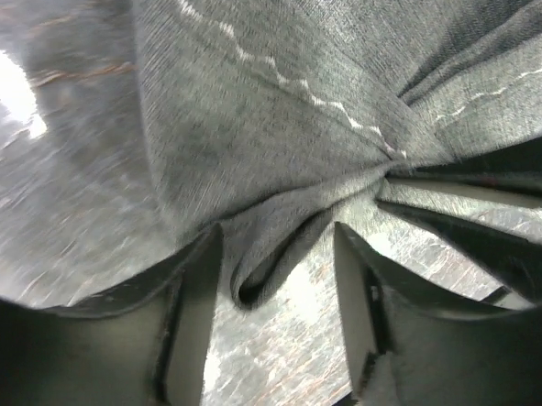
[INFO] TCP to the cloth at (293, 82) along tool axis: 48 millimetres
